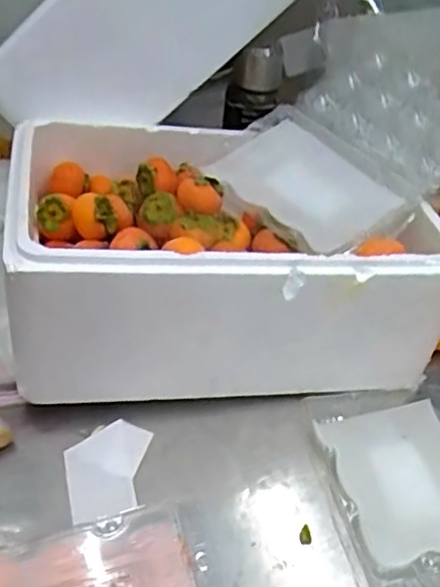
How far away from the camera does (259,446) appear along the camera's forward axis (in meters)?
0.695

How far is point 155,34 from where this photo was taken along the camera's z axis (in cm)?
96.0

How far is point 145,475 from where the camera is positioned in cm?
64.7

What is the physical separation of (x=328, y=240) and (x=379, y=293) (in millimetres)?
90

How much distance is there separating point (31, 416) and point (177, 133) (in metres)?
0.369

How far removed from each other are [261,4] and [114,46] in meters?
0.250

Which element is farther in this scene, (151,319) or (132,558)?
(151,319)

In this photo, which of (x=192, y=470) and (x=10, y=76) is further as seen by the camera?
(x=10, y=76)

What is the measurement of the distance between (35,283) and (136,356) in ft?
0.446

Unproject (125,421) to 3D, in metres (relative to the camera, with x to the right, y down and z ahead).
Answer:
(-0.102, 0.138, 0.689)

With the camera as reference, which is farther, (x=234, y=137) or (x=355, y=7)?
(x=355, y=7)

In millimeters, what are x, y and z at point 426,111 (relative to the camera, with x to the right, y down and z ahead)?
(249, -218, 806)

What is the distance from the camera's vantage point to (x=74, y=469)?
0.641m

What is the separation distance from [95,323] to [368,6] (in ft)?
2.250

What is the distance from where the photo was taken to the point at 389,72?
0.823m

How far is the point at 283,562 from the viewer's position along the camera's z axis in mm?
582

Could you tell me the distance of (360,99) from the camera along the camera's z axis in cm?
81.0

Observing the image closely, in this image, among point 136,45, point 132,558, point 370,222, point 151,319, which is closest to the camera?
point 132,558

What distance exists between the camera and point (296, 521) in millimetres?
620

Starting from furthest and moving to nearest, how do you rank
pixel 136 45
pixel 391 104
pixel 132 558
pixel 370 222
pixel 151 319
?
pixel 136 45, pixel 391 104, pixel 370 222, pixel 151 319, pixel 132 558

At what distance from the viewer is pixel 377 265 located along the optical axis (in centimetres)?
64.4

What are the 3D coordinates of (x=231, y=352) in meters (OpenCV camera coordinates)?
(0.012, 0.063, 0.674)

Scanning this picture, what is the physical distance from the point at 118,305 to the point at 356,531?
1.008 feet
